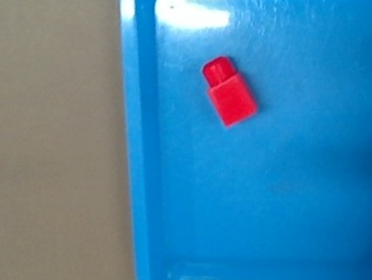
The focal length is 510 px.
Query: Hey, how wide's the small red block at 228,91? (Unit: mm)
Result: 35
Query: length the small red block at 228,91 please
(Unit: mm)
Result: 59
